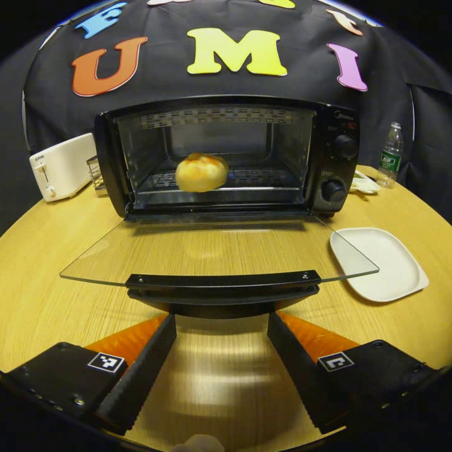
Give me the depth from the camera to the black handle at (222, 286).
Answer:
10.9cm.
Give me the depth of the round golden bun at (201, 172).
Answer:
22.1cm.
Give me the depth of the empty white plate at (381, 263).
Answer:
19.0cm.
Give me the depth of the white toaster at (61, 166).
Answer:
30.8cm.
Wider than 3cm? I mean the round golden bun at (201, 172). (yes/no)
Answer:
Yes.
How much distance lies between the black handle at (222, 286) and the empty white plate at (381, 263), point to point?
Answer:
21.3cm.
